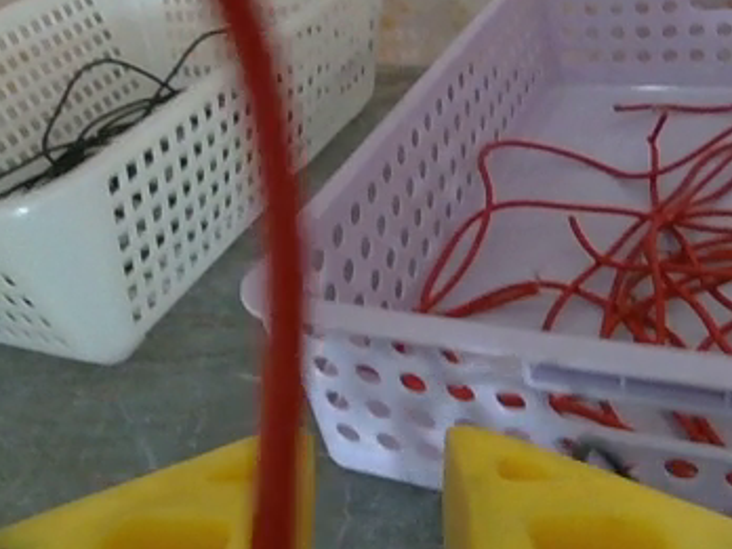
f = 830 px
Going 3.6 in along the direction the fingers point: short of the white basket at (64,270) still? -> Yes
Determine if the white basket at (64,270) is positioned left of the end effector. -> Yes
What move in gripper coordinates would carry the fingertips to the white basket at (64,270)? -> 4.7 in left; 4.0 in down; 7.6 in forward
